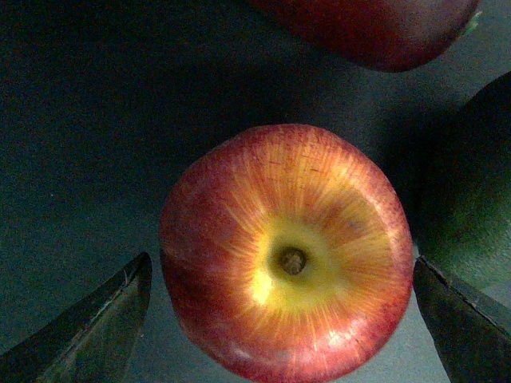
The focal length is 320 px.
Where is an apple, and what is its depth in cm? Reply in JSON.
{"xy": [239, 199], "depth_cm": 7.7}
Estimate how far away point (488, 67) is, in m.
0.142
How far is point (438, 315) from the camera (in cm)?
8.7
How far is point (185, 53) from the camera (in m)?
0.133
